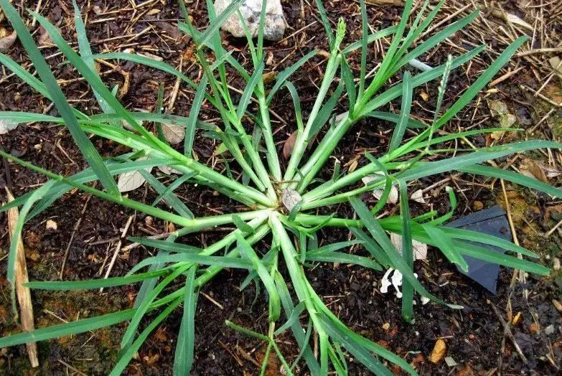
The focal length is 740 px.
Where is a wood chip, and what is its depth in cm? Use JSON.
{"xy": [20, 285], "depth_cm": 40.6}
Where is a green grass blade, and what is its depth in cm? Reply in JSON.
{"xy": [94, 281], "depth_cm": 33.0}
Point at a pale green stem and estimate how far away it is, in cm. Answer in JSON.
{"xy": [299, 283], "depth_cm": 37.9}
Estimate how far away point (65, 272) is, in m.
0.41
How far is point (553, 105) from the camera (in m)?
0.47
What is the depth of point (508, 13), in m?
0.49
